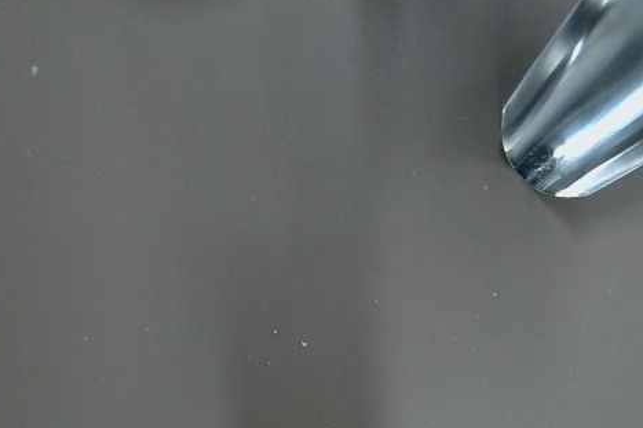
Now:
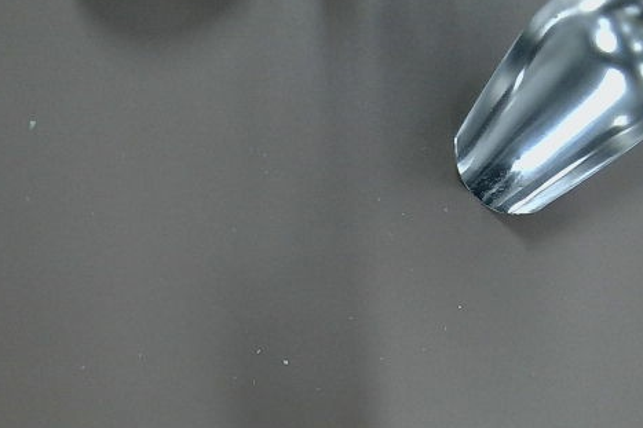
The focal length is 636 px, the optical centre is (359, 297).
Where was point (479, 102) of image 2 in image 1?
[532, 71]
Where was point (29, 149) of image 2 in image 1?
[31, 98]
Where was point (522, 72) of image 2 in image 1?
[581, 41]
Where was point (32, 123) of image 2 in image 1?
[34, 68]
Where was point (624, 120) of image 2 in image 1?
out of view
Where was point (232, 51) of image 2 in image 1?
[257, 0]
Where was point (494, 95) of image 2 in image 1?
[549, 65]
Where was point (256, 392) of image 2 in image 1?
[271, 375]
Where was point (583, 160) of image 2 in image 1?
[642, 142]
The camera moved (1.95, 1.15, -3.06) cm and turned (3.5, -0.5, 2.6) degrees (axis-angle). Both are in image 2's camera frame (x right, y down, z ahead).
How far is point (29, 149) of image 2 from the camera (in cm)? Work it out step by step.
Same point in image 1: (31, 98)
Lens distortion: small
Without the rotation = (31, 98) rotated by (-3.5, 0.5, -2.6) degrees = (36, 155)
Shift in x = 36 − 29 = 7 px, too small to triangulate
Depth by eye ≈ 45.0 cm
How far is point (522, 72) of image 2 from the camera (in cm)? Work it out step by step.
Same point in image 1: (581, 41)
Lens distortion: small
Without the rotation = (581, 41) rotated by (-3.5, 0.5, -2.6) degrees = (571, 75)
Shift in x = 571 − 522 = 49 px
Pixels from centre = 571 − 359 = 212 px
Depth = (focal length × move right − pixels from centre × move ahead) / shift = (636 × 1.95 − 212 × (-3.06)) / 49 = (1240.2 − (-648.72)) / 49 = 1888.92 / 49 = 38.5 cm
